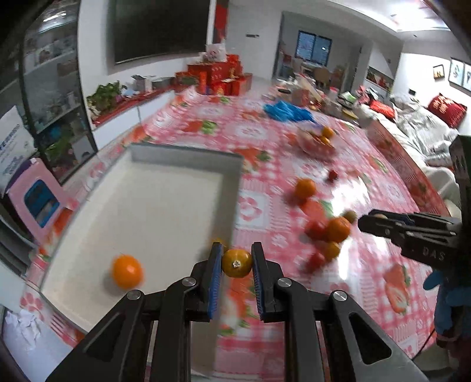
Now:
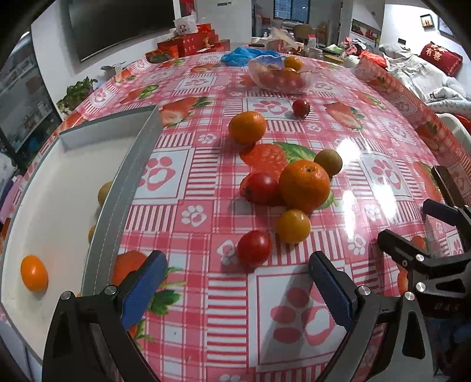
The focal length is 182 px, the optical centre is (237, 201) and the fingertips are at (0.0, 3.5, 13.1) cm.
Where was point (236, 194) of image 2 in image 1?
[301, 231]
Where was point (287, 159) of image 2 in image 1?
[325, 212]
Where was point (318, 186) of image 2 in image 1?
[347, 231]
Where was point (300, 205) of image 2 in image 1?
[336, 241]
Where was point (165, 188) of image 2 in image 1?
[256, 220]
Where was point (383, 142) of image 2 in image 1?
[382, 202]
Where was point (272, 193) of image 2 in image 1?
[322, 233]
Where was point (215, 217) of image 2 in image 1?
[292, 243]
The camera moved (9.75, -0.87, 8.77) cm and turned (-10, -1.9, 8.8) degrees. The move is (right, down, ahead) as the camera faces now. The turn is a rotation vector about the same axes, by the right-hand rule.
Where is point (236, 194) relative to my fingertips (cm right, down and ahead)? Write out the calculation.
In image 1: (301, 231)
Lens distortion: small
Corrected for the turn = (301, 231) rotated by (10, 1.9, -8.8) degrees = (309, 189)
Shift in x = 309 - 236 = 73 px
Pixels from centre = 309 - 237 = 72 px
Depth = (focal length × move right - pixels from centre × move ahead) / shift = (182 × 9.75 - 72 × 8.77) / 73 = (1774.5 - 631.44) / 73 = 1143.06 / 73 = 15.7 cm
Right of the camera = (x - centre x) × depth / focal length = (236 - 237) × 15.7 / 182 = -0.1 cm
Down from the camera = (y - centre y) × depth / focal length = (194 - 201) × 15.7 / 182 = -0.6 cm
Offset = (right, down, depth) - fingertips = (-0.1, -0.6, 15.7) - (0.0, 3.5, 13.1) = (-0.1, -4.1, 2.6) cm
Between the fingers? no
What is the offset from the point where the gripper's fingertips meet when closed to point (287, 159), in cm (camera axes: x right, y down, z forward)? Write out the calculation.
In image 1: (325, 212)
Lens distortion: too large to triangulate
Depth ≈ 16.9 cm
Right of the camera ≈ 4.8 cm
Down from the camera ≈ -4.1 cm
Offset = (right, down, depth) - fingertips = (4.8, -4.1, 16.9) - (0.0, 3.5, 13.1) = (4.8, -7.6, 3.8) cm
Between the fingers? no
